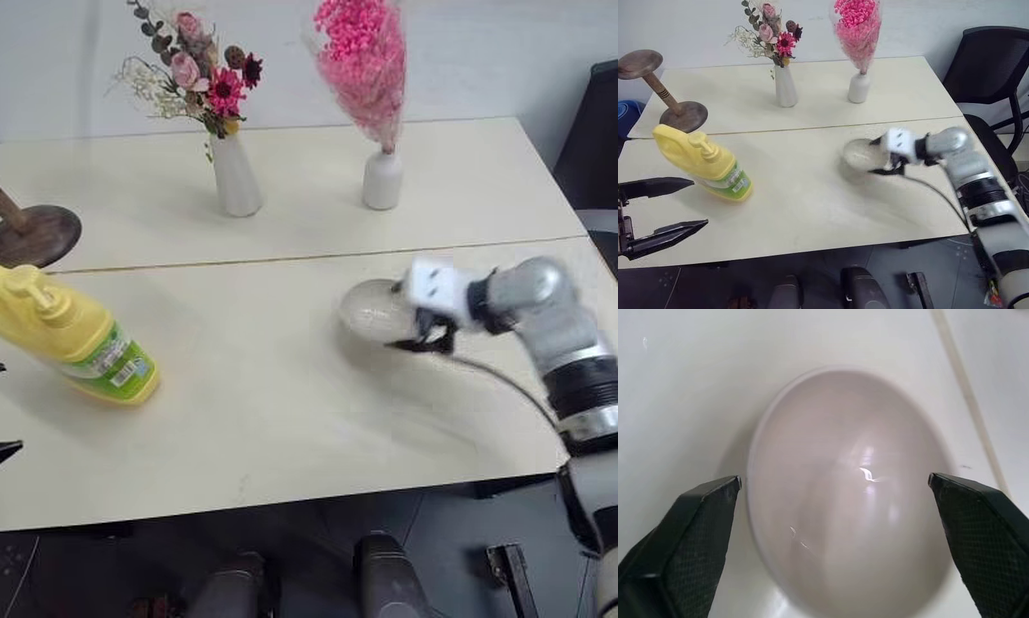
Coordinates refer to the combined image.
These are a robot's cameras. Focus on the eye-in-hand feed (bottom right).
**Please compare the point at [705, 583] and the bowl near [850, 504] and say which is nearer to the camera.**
The point at [705, 583]

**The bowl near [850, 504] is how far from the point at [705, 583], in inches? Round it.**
4 in

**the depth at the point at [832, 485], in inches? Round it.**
7 in

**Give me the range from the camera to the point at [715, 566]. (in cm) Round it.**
8 cm

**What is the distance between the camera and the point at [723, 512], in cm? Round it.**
9 cm

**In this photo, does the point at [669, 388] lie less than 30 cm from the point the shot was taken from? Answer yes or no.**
Yes

